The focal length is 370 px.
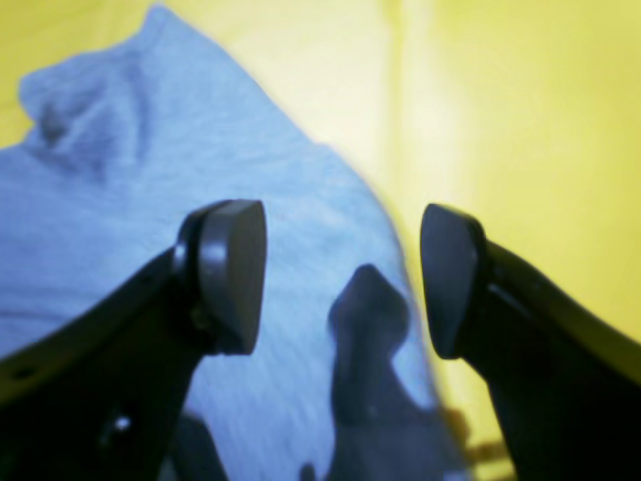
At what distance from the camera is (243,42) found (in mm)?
266

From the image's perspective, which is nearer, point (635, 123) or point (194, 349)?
point (194, 349)

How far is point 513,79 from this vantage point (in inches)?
7.82

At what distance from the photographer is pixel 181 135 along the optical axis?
25.6 cm

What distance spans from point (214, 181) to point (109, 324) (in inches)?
7.17

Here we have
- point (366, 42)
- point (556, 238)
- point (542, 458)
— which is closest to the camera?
point (542, 458)

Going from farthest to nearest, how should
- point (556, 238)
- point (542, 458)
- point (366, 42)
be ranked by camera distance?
point (366, 42)
point (556, 238)
point (542, 458)

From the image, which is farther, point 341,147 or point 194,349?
point 341,147

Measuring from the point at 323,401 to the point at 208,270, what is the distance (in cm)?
11.8

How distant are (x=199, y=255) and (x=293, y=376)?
0.390 feet

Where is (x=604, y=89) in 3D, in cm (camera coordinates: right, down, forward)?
(14.8, -7.9, 18.2)

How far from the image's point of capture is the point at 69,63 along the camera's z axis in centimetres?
31.1

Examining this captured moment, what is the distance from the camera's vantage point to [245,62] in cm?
25.9

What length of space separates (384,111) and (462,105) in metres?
0.044

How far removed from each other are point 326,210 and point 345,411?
102 millimetres

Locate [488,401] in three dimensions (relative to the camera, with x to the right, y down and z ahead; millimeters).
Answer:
(72, 69, 152)

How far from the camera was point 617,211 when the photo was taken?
16.1 centimetres

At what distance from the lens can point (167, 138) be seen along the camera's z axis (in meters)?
0.258

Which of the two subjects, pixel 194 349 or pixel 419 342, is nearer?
pixel 194 349

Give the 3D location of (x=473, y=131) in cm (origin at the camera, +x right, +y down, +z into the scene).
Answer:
(8.3, -5.9, 19.5)

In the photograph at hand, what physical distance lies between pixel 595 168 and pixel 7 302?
14.43 inches

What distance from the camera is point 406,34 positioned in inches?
9.01

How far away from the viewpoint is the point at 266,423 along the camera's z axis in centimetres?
18.0
